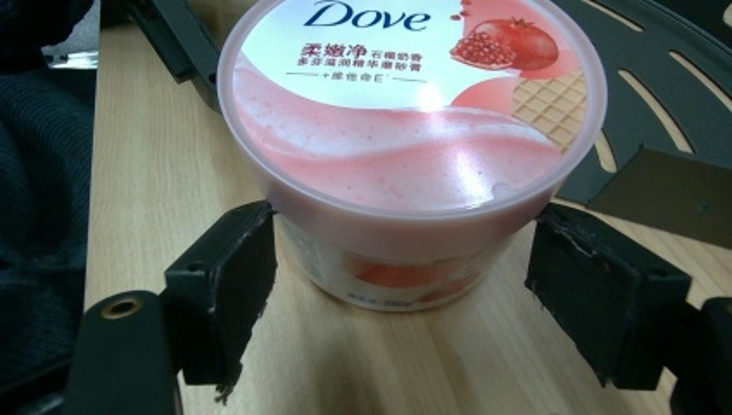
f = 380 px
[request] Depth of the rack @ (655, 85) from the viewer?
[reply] 20.1 centimeters
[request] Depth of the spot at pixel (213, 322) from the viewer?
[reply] 6.4 centimeters
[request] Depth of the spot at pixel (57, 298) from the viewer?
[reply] 15.7 centimeters
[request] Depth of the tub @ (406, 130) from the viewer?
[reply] 7.3 centimeters
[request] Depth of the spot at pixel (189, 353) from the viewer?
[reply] 6.5 centimeters
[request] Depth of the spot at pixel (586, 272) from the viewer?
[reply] 7.4 centimeters
